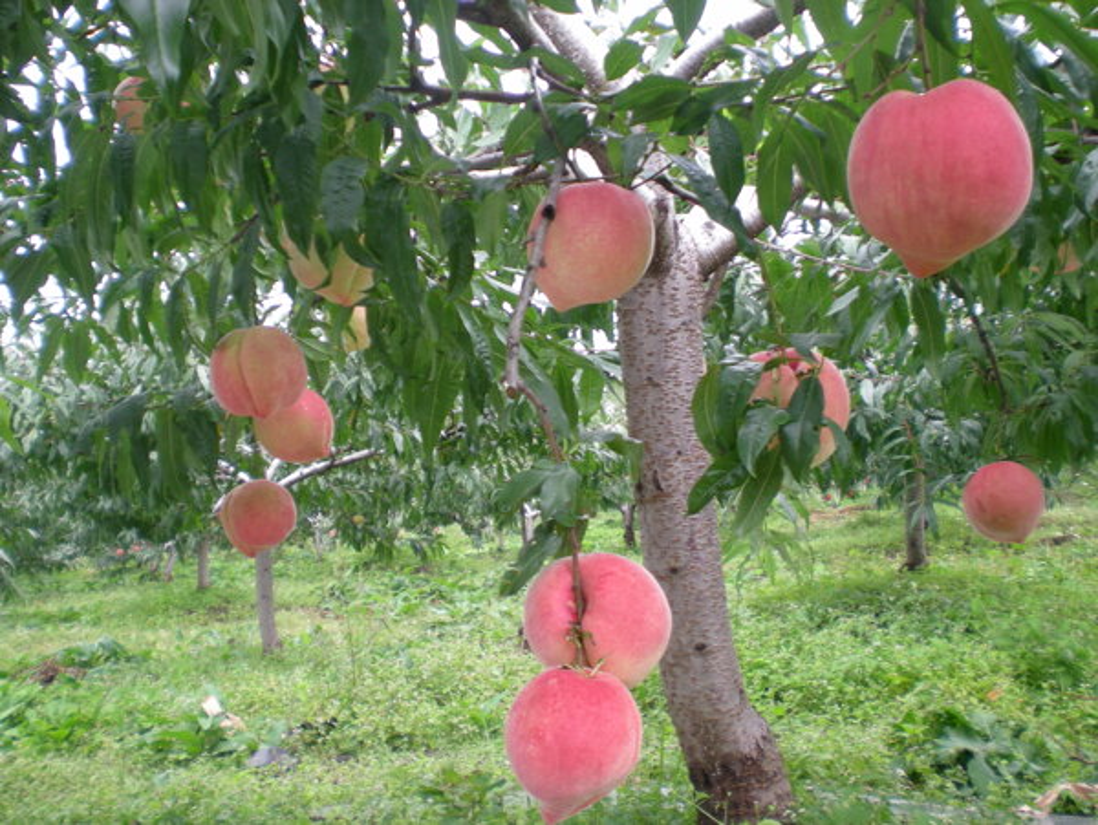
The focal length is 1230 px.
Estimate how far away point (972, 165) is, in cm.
87.7
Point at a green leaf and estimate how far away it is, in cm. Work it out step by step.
Location: (394, 244)
Opposite edges: (379, 182), (412, 321)
Size in pixels = √((412 − 379)² + (321 − 182)²) = 143 px
Physical size ≈ 11.6 cm
Distance = focal length × physical size / size in pixels = 1230 × 11.6 / 143 = 99.8 cm
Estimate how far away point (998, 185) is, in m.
0.881
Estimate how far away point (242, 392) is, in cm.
130.2
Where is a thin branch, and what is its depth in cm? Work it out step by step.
Location: (522, 308)
Opposite edges: (555, 458), (559, 161)
Size in pixels = √((559 − 555)² + (458 − 161)²) = 297 px
Physical size ≈ 19.5 cm
Distance = focal length × physical size / size in pixels = 1230 × 19.5 / 297 = 80.8 cm
